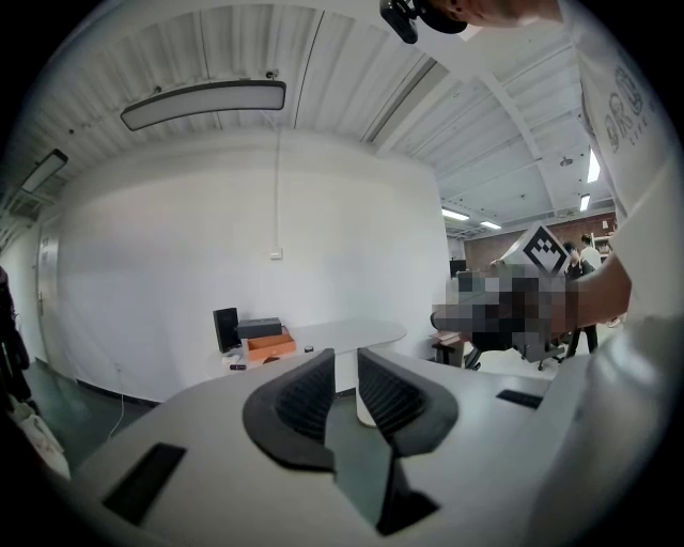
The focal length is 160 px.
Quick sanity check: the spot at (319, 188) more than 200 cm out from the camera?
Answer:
no
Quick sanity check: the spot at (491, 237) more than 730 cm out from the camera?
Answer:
no
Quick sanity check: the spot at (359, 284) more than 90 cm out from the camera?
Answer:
yes
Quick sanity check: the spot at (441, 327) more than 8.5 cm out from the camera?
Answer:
yes
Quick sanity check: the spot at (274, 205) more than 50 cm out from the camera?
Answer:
yes
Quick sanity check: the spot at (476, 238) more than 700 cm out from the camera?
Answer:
no
